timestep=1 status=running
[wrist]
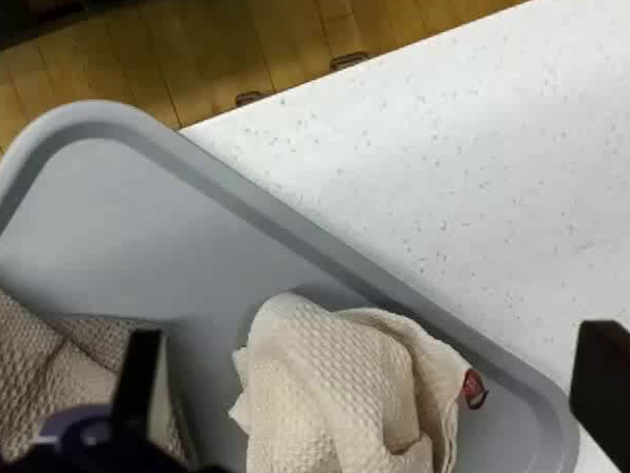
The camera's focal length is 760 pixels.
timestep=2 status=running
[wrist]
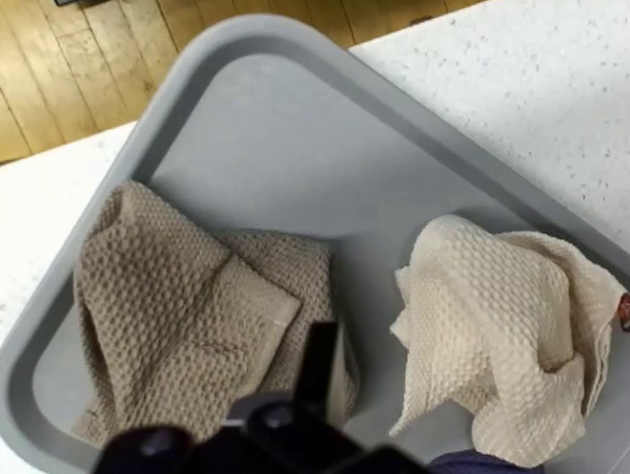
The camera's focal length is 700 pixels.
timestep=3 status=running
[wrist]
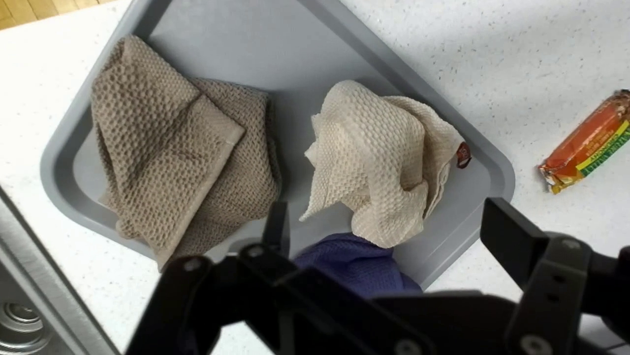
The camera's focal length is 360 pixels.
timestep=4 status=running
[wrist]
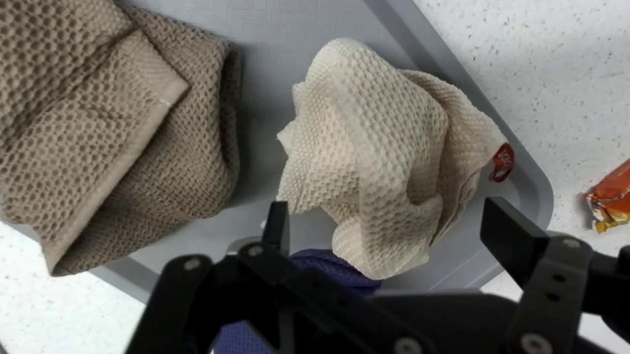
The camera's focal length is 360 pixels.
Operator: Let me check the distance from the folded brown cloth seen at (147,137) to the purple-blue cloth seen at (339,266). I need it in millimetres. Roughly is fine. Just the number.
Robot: 170
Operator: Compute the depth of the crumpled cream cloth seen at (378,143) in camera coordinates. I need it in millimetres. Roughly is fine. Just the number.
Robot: 184
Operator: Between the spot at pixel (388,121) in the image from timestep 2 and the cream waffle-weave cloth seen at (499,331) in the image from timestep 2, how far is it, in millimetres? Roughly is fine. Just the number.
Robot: 140
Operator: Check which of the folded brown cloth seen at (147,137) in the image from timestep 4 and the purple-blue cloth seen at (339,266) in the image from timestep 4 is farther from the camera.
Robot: purple-blue cloth
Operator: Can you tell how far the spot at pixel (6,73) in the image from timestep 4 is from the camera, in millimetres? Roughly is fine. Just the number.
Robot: 179
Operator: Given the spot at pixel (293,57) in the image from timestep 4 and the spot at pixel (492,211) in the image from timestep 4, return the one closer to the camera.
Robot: spot at pixel (492,211) in the image from timestep 4
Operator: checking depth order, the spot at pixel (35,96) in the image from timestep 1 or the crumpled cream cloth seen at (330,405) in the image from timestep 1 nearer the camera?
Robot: crumpled cream cloth seen at (330,405) in the image from timestep 1
